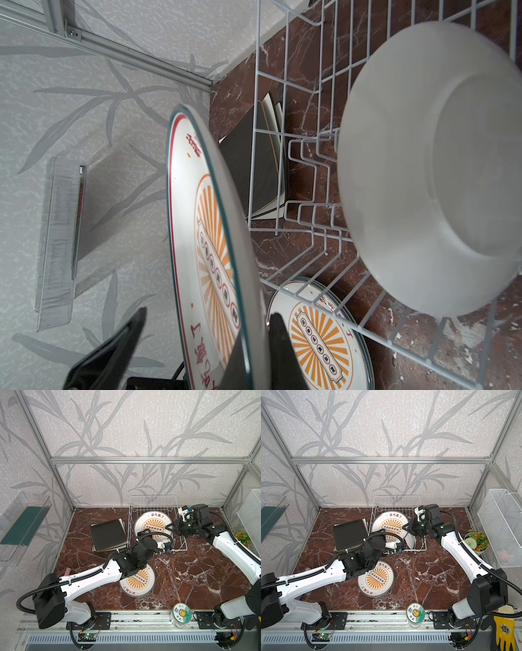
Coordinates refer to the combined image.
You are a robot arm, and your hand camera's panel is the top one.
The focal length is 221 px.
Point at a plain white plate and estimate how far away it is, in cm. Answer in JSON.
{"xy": [442, 169], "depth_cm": 13.1}
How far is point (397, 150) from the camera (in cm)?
13.1
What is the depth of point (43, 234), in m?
0.55
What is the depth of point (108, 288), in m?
0.64
